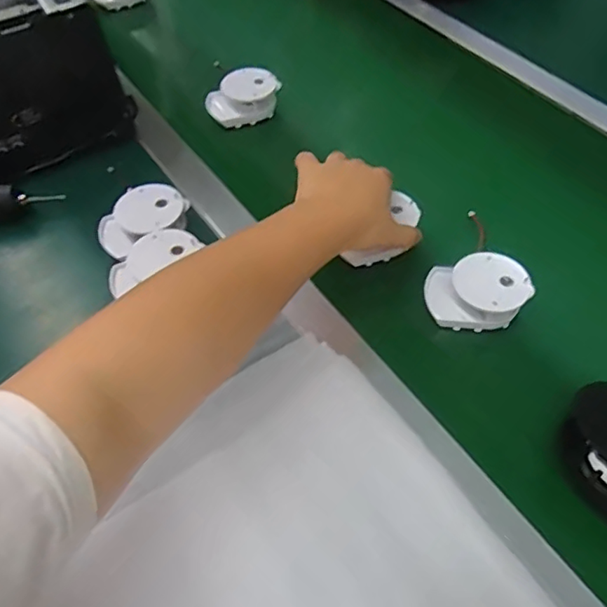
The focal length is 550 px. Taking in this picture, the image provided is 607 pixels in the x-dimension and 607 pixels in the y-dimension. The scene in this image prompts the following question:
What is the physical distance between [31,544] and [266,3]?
117.3cm

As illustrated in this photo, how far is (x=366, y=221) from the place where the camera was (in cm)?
41.8

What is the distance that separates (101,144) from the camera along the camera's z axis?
1.995 feet

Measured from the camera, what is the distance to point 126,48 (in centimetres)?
89.5

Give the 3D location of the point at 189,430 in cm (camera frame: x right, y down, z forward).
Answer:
(-8.4, 9.4, 40.3)

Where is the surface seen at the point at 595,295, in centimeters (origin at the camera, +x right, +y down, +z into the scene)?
(58.1, -1.5, 109.5)

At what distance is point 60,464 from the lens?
0.234 metres

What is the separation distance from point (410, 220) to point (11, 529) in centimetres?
41.2

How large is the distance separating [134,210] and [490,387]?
93.5 centimetres

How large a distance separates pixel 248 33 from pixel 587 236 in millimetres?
821

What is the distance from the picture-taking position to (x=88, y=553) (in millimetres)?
354

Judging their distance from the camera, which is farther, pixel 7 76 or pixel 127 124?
pixel 127 124

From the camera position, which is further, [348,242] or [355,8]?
[355,8]

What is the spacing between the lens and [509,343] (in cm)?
120.6

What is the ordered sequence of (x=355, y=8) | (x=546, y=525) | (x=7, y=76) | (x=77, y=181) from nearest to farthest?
(x=7, y=76) < (x=77, y=181) < (x=546, y=525) < (x=355, y=8)

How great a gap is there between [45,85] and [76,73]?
32mm

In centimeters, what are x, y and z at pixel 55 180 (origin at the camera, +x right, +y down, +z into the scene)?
(-26.9, -13.2, 60.5)

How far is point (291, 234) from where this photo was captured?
37.1 centimetres

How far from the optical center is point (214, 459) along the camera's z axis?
1.291 feet

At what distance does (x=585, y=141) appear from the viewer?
107.5 centimetres

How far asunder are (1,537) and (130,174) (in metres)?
0.479

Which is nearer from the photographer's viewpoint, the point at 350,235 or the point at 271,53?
the point at 350,235

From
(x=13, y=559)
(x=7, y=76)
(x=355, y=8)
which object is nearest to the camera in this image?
(x=13, y=559)
